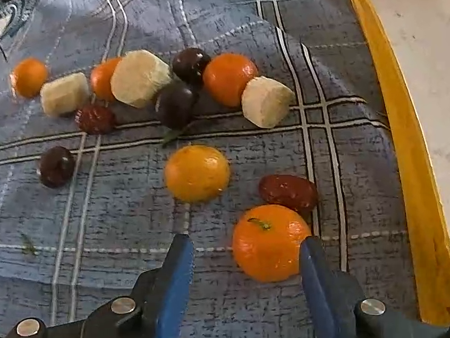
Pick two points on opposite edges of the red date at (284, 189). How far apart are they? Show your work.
True size ≈ 3.3 cm
Edge pixels: (259, 180), (317, 203)
Size in the image = sqrt((317 - 259)^2 + (203 - 180)^2) = 62 px
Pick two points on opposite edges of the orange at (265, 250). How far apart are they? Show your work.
True size ≈ 3.7 cm
Edge pixels: (256, 280), (281, 205)
Size in the image = sqrt((281 - 256)^2 + (280 - 205)^2) = 79 px
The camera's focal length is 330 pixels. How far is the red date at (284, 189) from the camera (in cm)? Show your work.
Distance from the camera = focal length * true size / size in the image = 330 * 3.3 / 62 = 17.6 cm
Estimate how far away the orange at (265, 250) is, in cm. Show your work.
Distance from the camera = focal length * true size / size in the image = 330 * 3.7 / 79 = 15.5 cm
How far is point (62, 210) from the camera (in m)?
0.193
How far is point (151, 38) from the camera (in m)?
0.264
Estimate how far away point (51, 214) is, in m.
0.193
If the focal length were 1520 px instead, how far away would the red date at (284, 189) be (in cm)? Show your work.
Distance from the camera = focal length * true size / size in the image = 1520 * 3.3 / 62 = 80.9 cm
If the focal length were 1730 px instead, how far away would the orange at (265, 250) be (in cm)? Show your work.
Distance from the camera = focal length * true size / size in the image = 1730 * 3.7 / 79 = 81.0 cm
